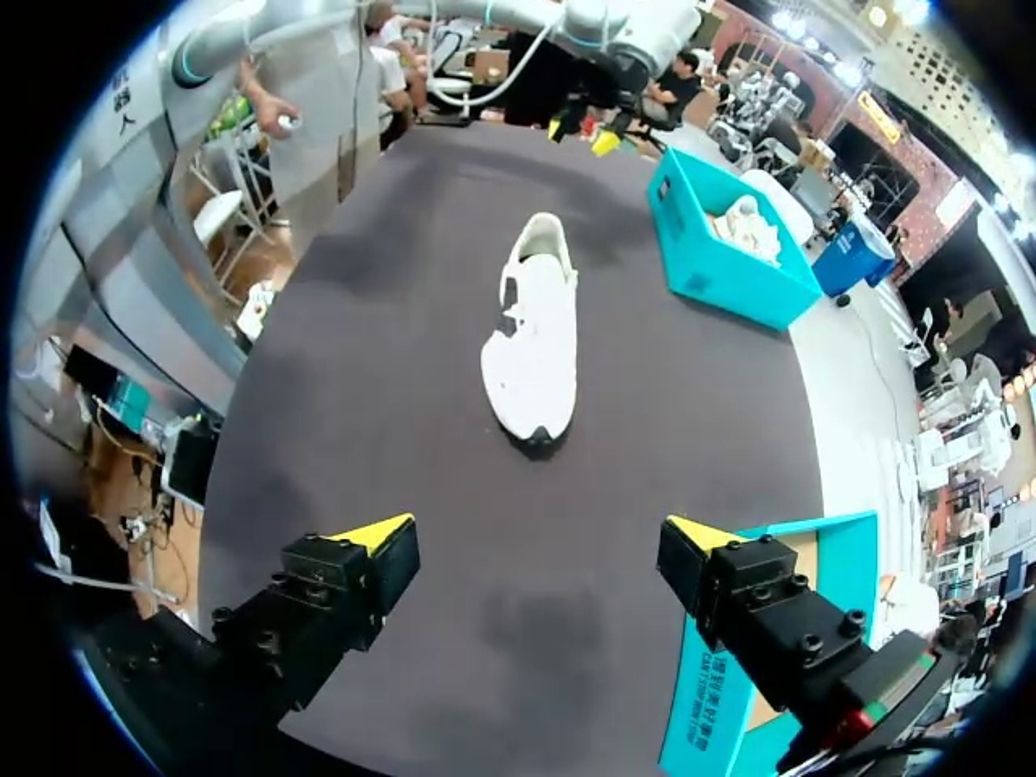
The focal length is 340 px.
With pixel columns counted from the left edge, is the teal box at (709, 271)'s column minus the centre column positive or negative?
positive
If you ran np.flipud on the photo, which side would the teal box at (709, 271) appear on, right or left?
right
